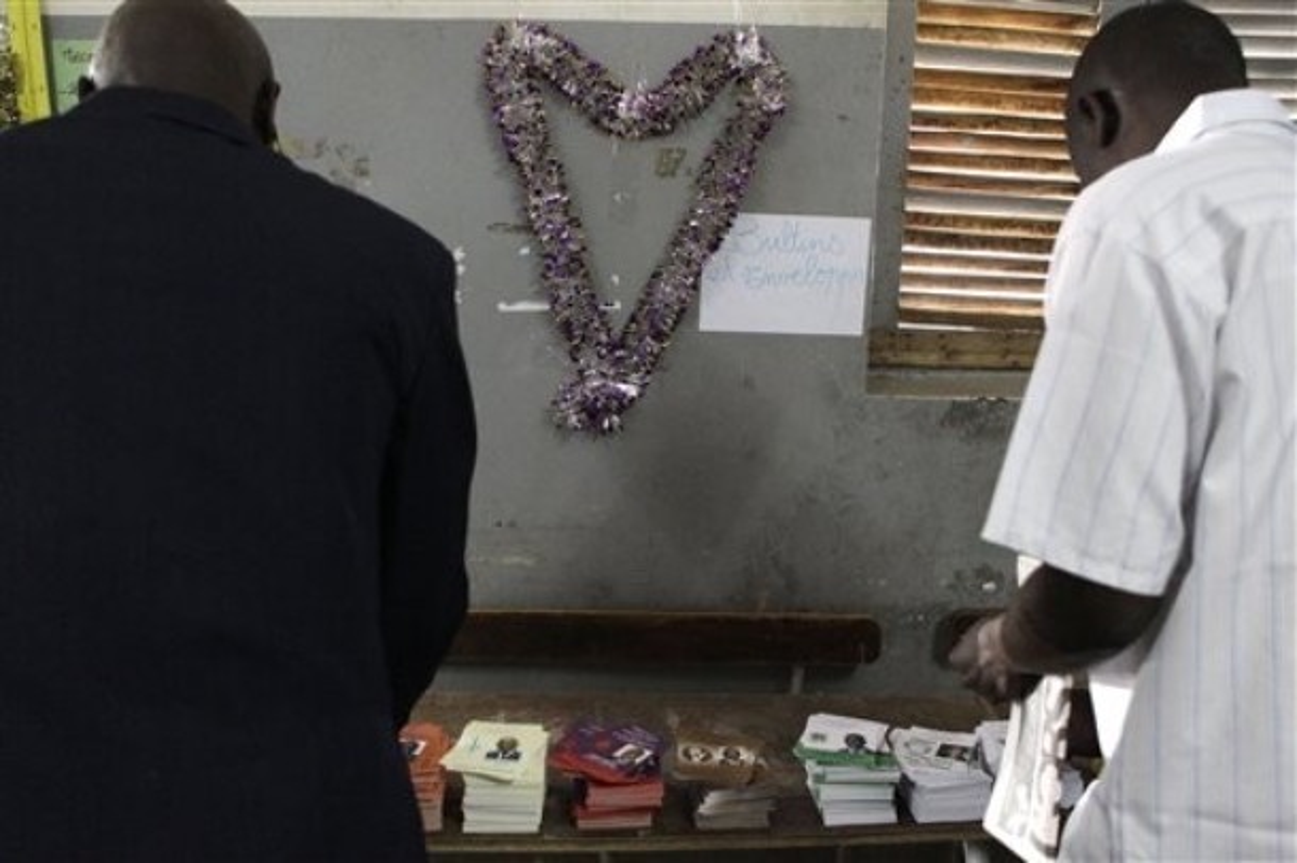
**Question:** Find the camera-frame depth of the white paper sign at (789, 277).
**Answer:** Its depth is about 297.3 centimeters.

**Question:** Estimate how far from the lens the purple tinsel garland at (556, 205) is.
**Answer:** The purple tinsel garland at (556, 205) sits about 289.6 centimeters away.

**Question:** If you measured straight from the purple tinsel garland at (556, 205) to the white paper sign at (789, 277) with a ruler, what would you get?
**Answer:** 42.9 centimeters

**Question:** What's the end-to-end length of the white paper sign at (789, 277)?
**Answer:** Probably 29.3 centimeters.

